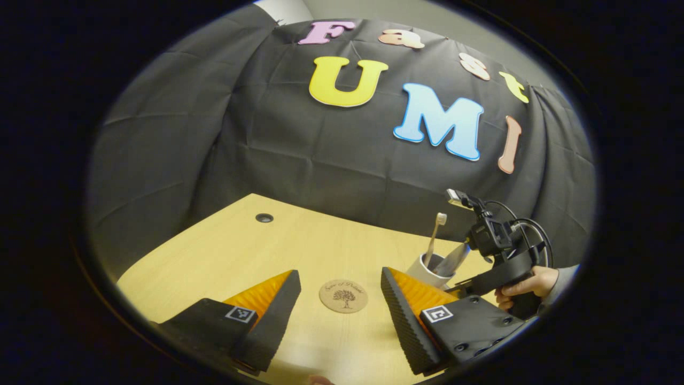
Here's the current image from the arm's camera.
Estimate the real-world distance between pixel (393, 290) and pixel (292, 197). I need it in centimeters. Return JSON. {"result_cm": 74.6}
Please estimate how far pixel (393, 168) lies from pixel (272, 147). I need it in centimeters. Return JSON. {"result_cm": 56.7}
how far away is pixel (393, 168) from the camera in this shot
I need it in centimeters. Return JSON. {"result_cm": 71.3}
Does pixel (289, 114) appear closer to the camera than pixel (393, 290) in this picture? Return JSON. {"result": false}
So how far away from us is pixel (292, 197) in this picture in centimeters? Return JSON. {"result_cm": 78.9}
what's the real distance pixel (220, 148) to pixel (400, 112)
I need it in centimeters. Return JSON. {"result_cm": 95.5}
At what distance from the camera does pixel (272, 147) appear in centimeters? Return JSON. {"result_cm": 73.4}
